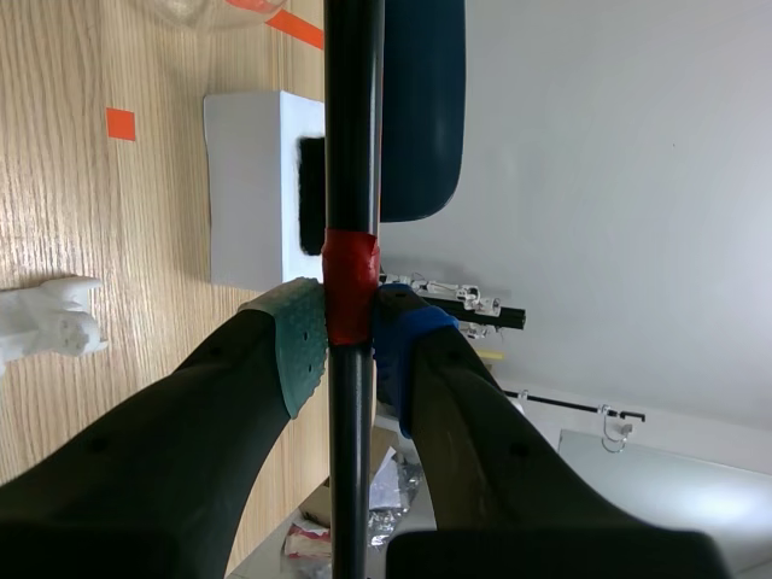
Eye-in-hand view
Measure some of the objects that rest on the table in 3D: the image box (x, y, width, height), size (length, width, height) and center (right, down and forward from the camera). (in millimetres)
white box: [204, 92, 120, 200], [151, 47, 78], [-102, -79, 392] mm

